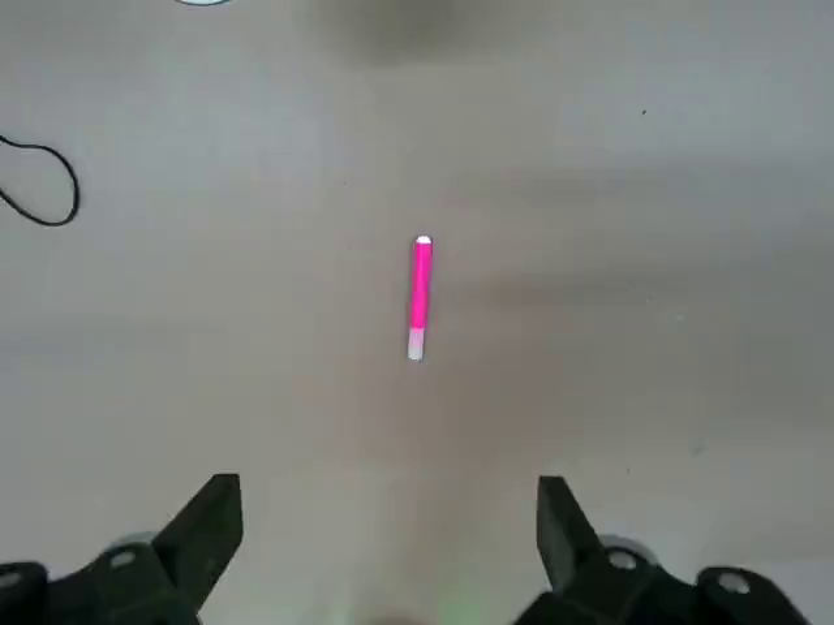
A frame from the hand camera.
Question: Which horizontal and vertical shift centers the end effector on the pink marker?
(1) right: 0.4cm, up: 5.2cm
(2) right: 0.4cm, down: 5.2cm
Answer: 1

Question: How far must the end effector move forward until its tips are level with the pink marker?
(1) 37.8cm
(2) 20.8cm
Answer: 1

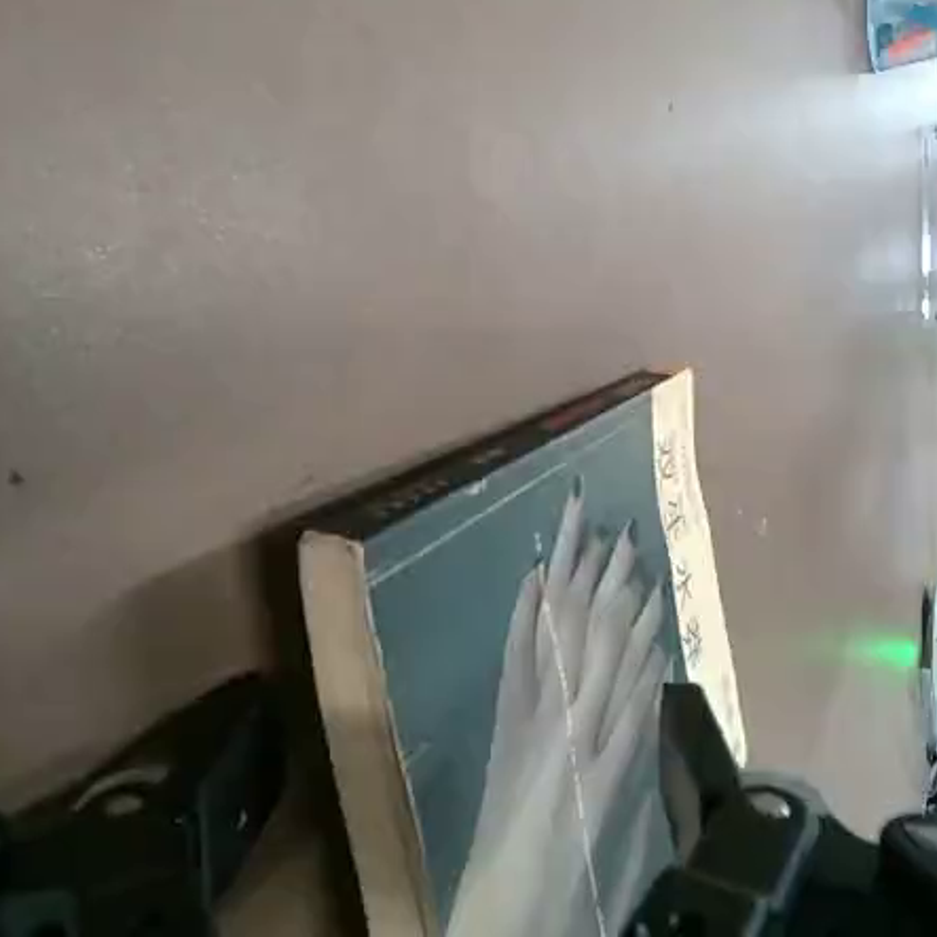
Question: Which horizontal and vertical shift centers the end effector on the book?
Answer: Right: 0.5cm, up: 1.4cm.

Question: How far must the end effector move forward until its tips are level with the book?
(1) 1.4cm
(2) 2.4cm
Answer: 2

